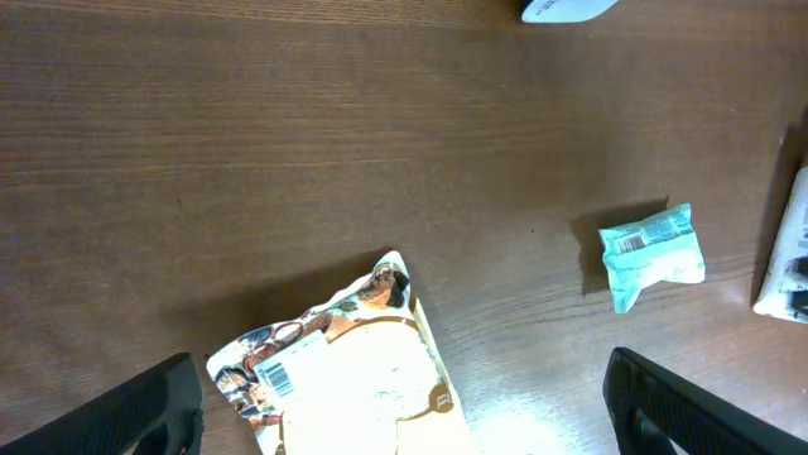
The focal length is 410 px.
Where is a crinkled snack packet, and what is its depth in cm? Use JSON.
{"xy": [332, 378], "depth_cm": 28.8}
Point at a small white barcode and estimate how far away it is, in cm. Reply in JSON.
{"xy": [275, 377], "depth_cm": 27.0}
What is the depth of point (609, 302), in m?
0.41
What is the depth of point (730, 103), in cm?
46.5
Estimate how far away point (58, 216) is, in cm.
25.1
